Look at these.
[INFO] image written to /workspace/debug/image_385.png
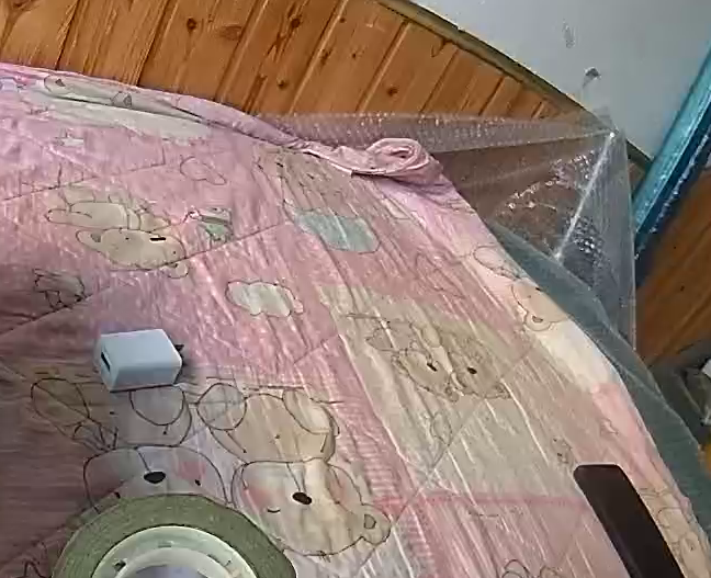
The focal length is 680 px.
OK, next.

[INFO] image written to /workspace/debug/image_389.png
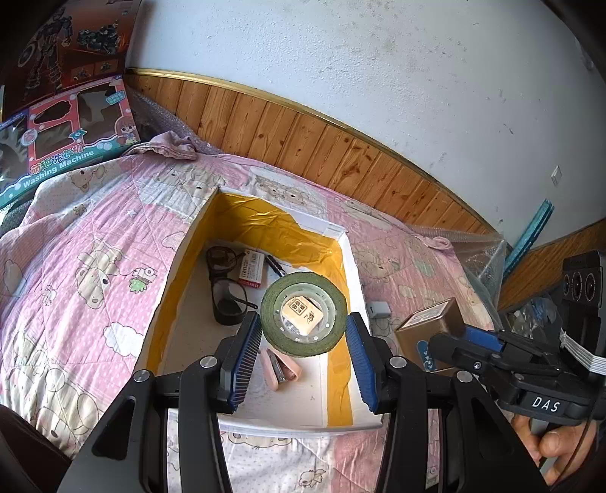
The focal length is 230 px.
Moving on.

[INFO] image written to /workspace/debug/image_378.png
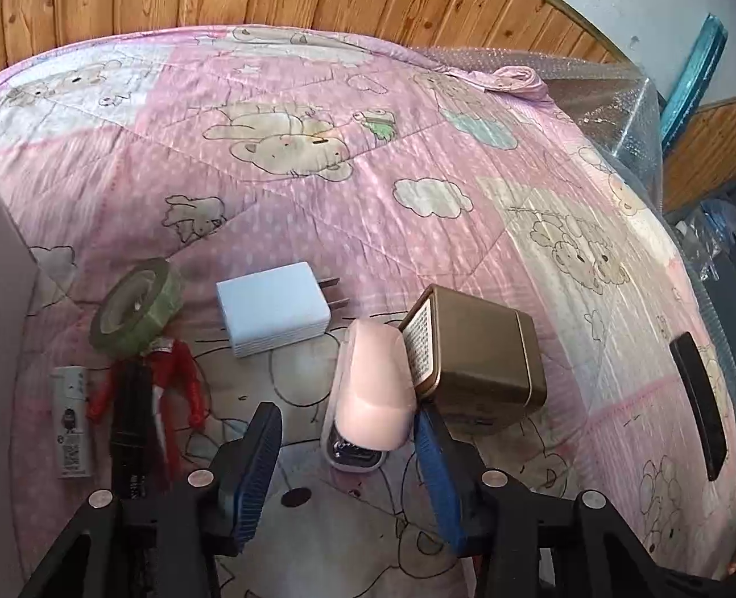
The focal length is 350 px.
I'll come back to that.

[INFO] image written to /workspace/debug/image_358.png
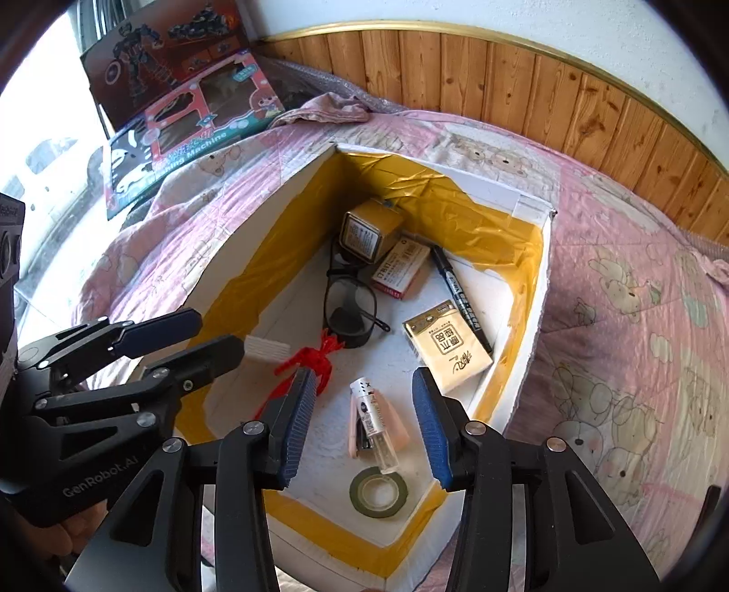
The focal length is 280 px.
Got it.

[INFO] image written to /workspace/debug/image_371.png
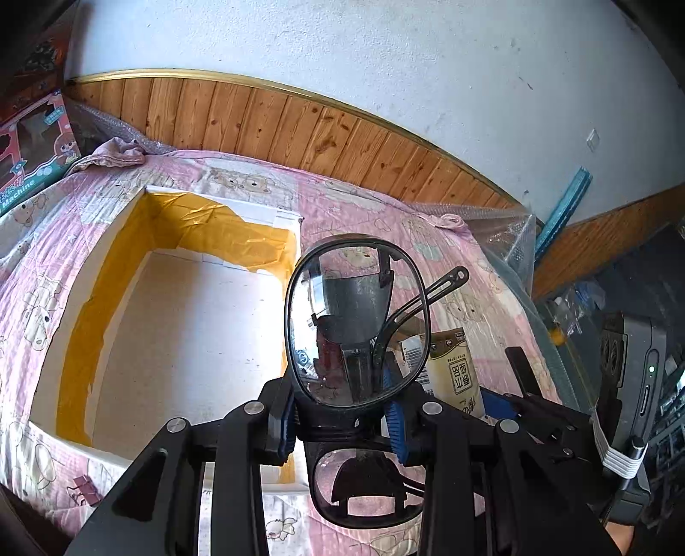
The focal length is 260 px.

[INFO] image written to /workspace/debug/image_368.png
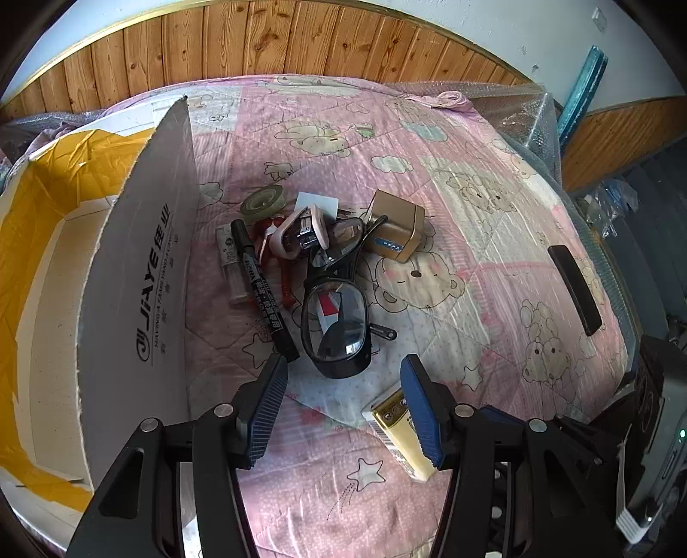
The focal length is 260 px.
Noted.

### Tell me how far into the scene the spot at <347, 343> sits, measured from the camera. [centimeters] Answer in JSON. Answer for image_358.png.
{"estimate_cm": 26.8}

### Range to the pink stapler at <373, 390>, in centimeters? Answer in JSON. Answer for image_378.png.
{"estimate_cm": 10.9}

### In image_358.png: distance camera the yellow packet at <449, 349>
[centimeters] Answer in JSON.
{"estimate_cm": 23.5}

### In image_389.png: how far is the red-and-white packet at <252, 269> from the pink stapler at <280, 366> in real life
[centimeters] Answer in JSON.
{"estimate_cm": 16.9}

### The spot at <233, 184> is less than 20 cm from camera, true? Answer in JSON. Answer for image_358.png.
{"estimate": false}

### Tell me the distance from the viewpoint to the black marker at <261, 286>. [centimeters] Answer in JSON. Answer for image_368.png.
{"estimate_cm": 20.1}

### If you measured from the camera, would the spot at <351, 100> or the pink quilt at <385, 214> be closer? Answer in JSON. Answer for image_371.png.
{"estimate": "spot at <351, 100>"}

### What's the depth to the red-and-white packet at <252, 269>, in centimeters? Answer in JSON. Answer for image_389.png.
{"estimate_cm": 38.5}

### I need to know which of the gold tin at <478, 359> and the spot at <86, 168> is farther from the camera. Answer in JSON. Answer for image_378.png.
{"estimate": "spot at <86, 168>"}

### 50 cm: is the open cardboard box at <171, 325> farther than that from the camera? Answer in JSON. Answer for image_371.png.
{"estimate": false}

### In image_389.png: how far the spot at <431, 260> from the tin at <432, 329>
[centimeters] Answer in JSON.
{"estimate_cm": 73.2}

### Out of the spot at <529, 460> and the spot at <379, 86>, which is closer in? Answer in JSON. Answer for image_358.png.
{"estimate": "spot at <529, 460>"}

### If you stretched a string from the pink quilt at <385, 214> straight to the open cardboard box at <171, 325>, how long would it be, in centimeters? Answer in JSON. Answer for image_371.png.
{"estimate_cm": 61.1}

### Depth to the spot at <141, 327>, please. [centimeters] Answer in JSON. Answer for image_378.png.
{"estimate_cm": 11.1}

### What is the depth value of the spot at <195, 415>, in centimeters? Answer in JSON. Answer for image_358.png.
{"estimate_cm": 22.2}

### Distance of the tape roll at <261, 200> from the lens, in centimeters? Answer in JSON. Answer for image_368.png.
{"estimate_cm": 24.3}

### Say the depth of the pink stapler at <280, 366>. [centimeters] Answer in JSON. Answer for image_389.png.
{"estimate_cm": 28.7}

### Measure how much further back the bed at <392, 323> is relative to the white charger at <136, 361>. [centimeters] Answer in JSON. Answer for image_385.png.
{"estimate_cm": 22.9}

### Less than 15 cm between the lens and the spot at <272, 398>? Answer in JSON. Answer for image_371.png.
{"estimate": true}

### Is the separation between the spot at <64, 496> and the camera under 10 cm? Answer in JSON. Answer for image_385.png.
{"estimate": false}

